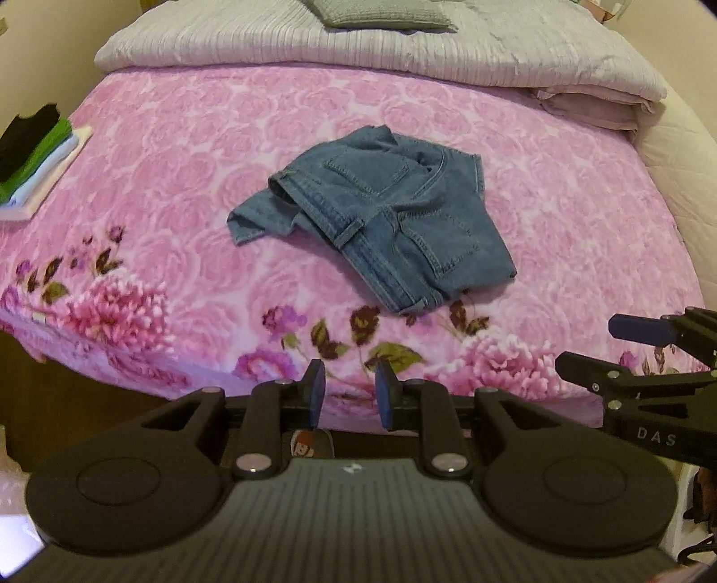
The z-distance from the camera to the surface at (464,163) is 66.3 centimetres.
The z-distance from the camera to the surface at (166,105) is 73.8 centimetres.
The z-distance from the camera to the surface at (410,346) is 47.3 centimetres.
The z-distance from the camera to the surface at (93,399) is 87.2 centimetres.
